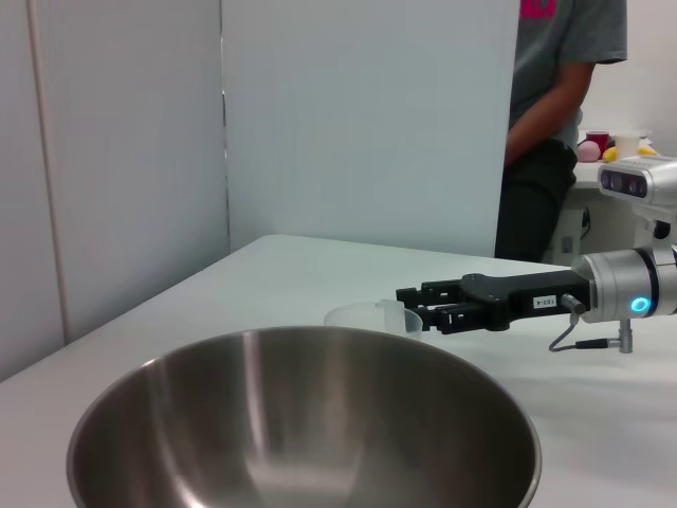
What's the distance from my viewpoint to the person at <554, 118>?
134.5 cm

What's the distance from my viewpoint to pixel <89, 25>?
59.3 cm

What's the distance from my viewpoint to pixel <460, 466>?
35.2 cm

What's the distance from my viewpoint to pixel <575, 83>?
131.6 cm

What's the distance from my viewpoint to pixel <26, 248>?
54.4 cm

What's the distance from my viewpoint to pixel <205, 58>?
83.0 cm

